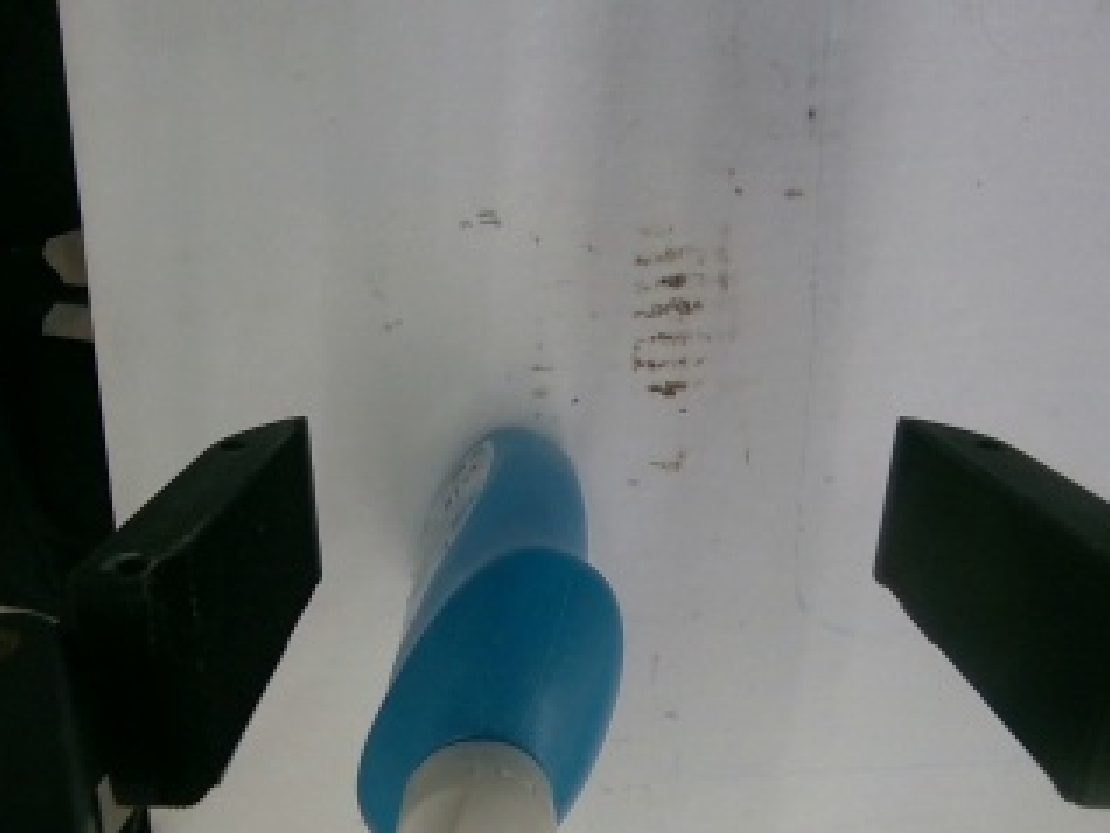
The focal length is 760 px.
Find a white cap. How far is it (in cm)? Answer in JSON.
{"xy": [481, 796], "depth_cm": 14.8}
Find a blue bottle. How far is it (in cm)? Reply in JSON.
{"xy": [495, 708], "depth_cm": 16.4}
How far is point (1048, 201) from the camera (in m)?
0.317
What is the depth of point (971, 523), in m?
0.086
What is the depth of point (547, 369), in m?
0.322
